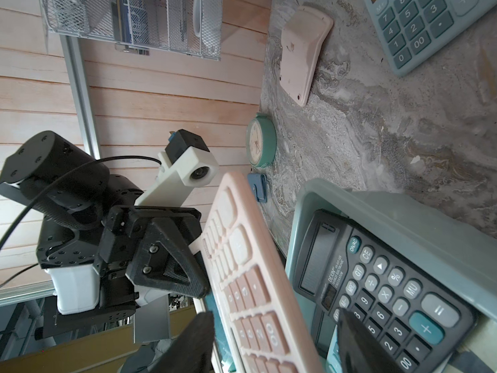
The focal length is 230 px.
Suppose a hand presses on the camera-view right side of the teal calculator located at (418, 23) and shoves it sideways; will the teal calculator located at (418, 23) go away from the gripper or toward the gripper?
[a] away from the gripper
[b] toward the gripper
[b] toward the gripper
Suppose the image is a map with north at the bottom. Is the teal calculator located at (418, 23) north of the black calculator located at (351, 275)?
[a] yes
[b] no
[b] no
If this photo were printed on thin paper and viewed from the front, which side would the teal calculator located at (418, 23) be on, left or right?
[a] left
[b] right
[b] right
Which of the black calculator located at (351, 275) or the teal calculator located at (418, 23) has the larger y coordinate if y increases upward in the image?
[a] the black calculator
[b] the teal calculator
[b] the teal calculator
